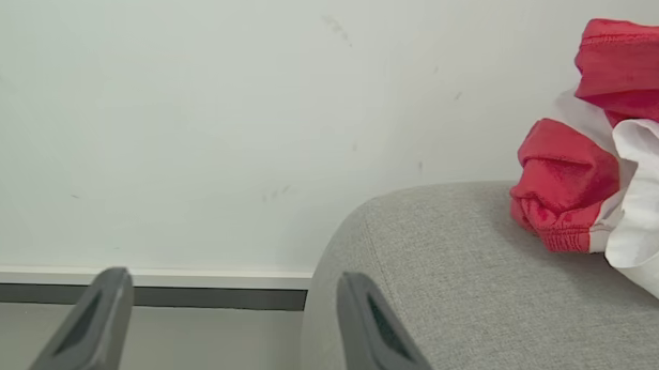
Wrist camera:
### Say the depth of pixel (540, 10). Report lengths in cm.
68.2cm.

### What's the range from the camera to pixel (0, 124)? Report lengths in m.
0.655m.

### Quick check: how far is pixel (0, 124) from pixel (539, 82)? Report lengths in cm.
70.8cm.

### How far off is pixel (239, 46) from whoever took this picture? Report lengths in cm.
65.6cm.

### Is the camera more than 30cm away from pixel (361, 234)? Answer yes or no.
Yes.

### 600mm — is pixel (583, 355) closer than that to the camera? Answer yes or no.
Yes.

